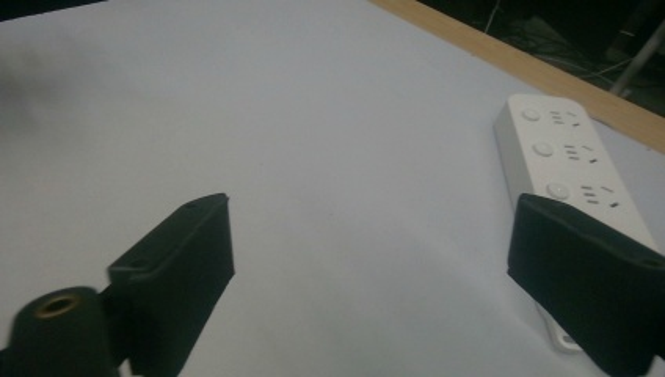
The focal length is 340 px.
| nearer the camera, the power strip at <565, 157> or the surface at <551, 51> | power strip at <565, 157> |
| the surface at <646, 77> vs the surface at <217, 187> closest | surface at <217, 187> |
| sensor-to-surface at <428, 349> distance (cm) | 19.7 |
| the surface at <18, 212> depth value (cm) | 24.9 |
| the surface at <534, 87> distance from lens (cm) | 38.8 |
